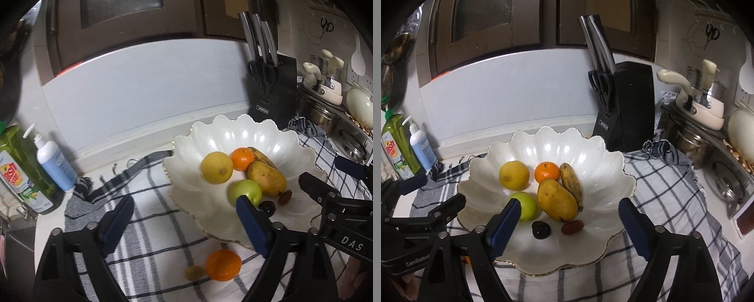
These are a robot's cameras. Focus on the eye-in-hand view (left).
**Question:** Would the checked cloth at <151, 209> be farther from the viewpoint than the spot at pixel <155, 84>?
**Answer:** No

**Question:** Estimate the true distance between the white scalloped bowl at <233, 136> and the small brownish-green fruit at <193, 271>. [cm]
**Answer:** ~27.3 centimeters

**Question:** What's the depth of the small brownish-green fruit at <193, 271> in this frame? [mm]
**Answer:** ~138 millimeters

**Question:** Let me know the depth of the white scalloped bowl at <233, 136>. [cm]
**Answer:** ~30.6 centimeters

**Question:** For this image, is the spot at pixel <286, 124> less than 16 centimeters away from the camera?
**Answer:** No

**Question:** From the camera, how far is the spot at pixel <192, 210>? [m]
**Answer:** ~0.173 meters

